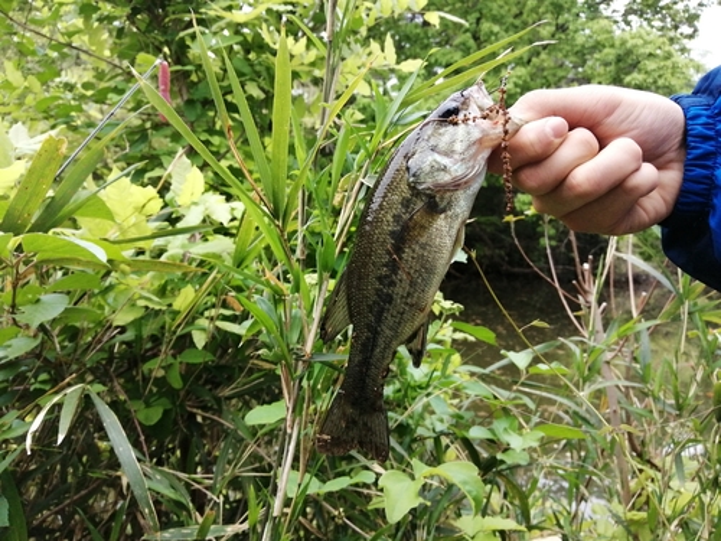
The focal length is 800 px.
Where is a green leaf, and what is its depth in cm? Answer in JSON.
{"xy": [280, 126], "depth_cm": 51.4}
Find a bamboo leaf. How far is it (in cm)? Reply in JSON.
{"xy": [224, 173], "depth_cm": 51.4}
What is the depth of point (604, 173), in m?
0.601
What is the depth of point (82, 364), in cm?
63.0
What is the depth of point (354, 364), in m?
0.594
